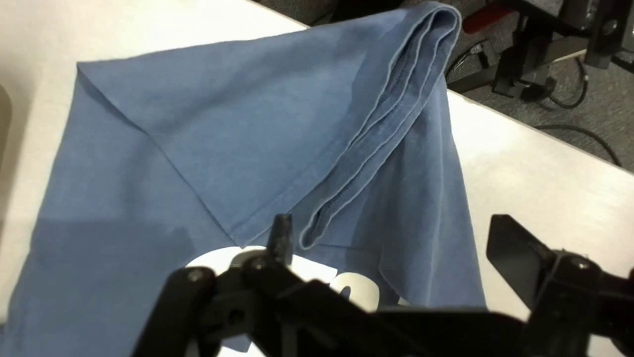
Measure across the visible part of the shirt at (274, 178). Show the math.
Real size: about 34.8 cm
Endpoints: (38, 212), (457, 153)
Size in the image = sqrt((457 - 38)^2 + (212 - 153)^2) = 423 px
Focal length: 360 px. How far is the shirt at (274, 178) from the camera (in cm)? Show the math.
Distance from the camera = focal length * real size / size in the image = 360 * 34.8 / 423 = 29.6 cm
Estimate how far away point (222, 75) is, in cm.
29.2
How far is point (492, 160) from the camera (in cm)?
32.3
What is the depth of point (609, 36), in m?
0.228
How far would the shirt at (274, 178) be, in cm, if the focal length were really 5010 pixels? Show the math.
Distance from the camera = focal length * real size / size in the image = 5010 * 34.8 / 423 = 412.2 cm
